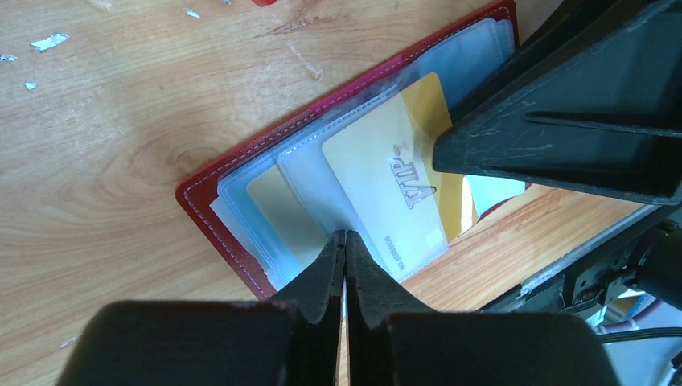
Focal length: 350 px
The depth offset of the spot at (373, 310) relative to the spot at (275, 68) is -5.2 cm.
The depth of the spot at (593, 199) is 25.4 cm.
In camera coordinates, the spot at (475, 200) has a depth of 17.8 cm.
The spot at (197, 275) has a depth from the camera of 13.9 cm.
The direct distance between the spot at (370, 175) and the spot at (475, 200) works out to 6.5 cm.
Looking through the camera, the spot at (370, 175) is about 14.7 cm away.
